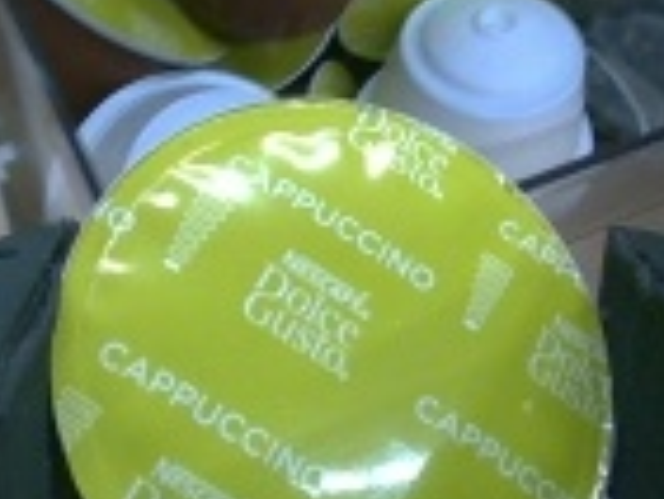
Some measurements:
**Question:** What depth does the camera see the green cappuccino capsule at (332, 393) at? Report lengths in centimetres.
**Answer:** 8.0

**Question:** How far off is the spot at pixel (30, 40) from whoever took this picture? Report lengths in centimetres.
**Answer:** 14.7

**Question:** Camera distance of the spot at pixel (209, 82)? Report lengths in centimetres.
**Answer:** 18.8

